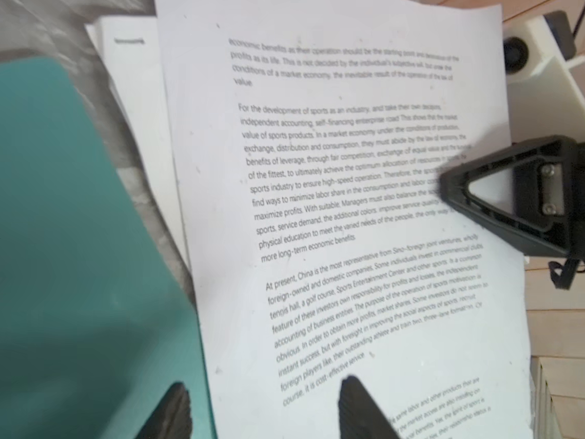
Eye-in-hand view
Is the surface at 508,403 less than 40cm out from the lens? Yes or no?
Yes

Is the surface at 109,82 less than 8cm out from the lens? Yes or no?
No

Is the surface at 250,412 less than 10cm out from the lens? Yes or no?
No

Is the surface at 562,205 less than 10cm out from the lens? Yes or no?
No

